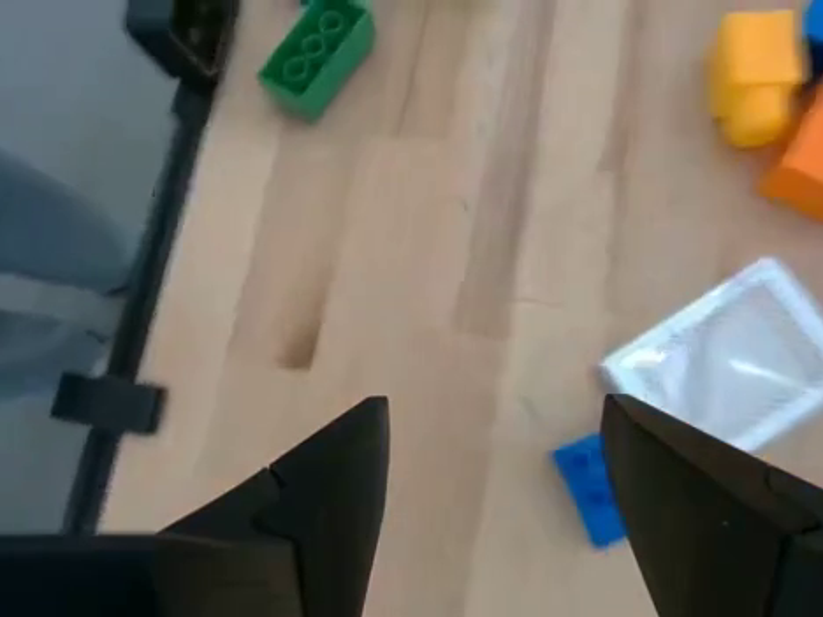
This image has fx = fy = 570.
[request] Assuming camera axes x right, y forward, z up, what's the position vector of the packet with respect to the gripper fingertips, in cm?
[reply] (12.0, 13.8, -0.3)
